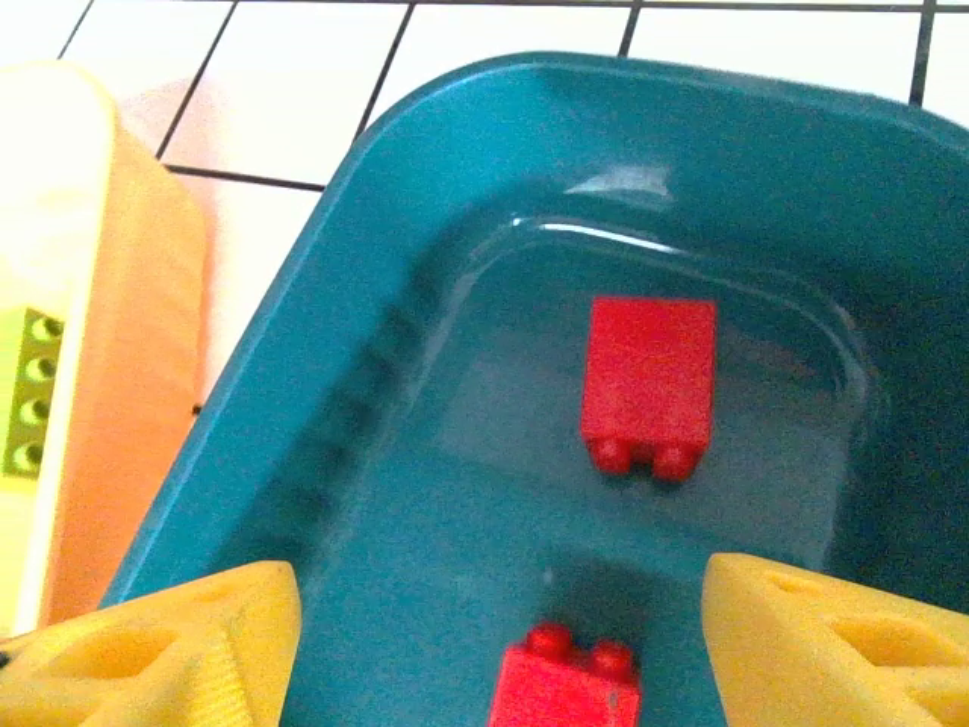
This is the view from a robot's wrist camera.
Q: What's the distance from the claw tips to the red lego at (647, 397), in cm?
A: 7.6 cm.
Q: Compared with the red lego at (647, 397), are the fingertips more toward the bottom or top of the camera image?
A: Bottom.
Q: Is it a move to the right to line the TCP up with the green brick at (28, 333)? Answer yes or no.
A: No.
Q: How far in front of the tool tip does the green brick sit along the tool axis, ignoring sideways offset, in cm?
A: 12.6 cm.
